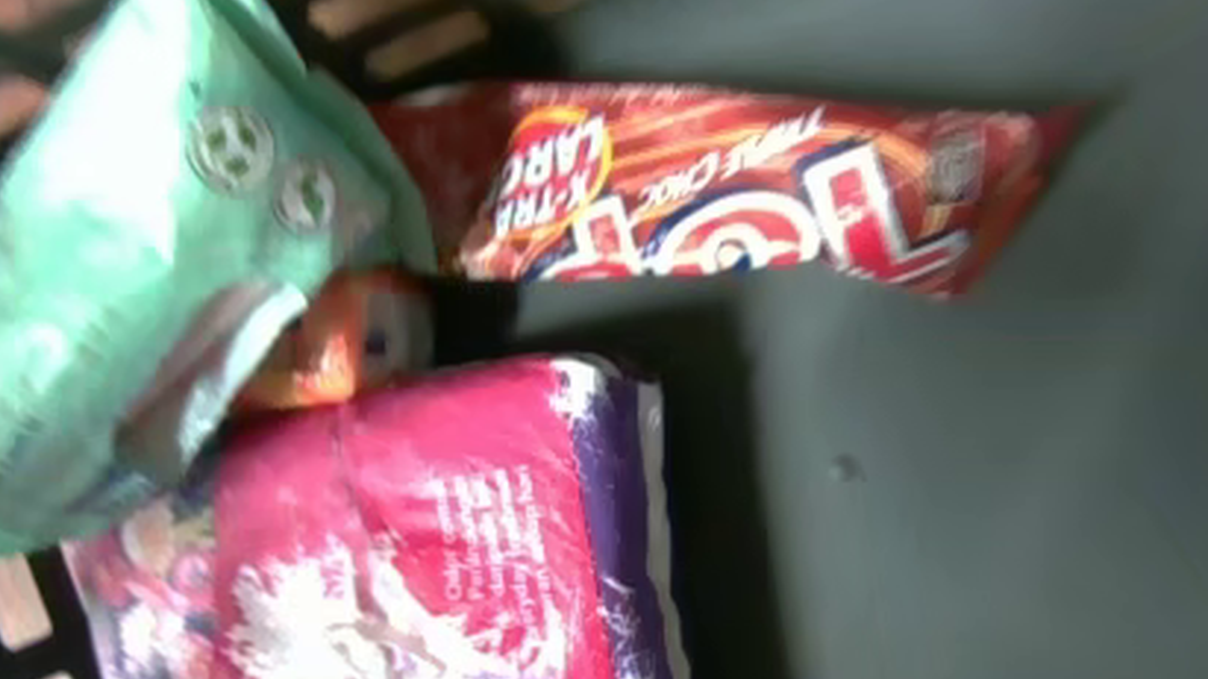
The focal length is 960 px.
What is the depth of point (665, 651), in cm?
19.0
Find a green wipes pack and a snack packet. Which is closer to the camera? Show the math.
Green wipes pack: at (204, 180), depth ≈ 15.3 cm
Snack packet: at (595, 180), depth ≈ 19.1 cm
Compare the depths: 15.3 < 19.1
Answer: green wipes pack
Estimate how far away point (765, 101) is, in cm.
18.1
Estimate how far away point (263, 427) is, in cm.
19.3
